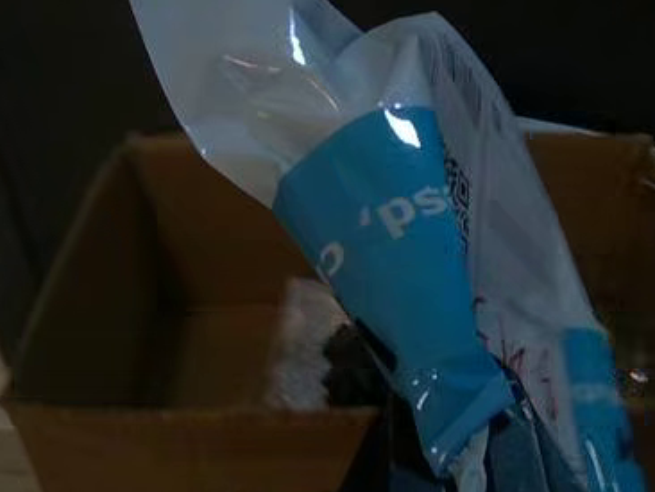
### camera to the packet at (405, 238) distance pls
In this image, the depth of the packet at (405, 238) is roughly 9.1 cm.

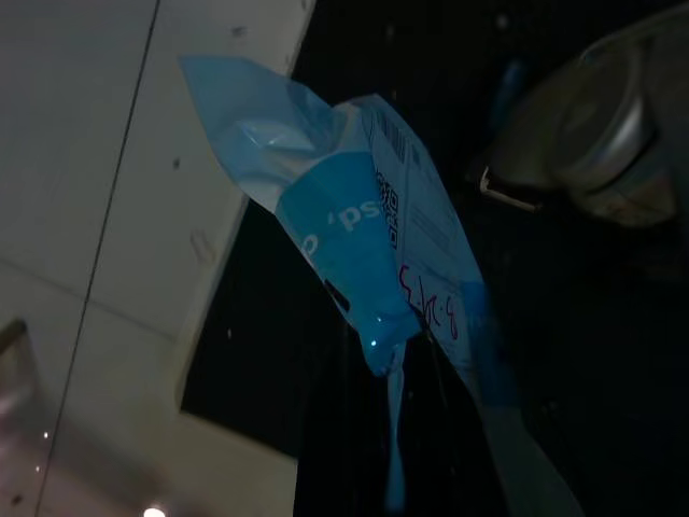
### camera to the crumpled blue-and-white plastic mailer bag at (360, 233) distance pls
In this image, the depth of the crumpled blue-and-white plastic mailer bag at (360, 233) is roughly 8.3 cm.

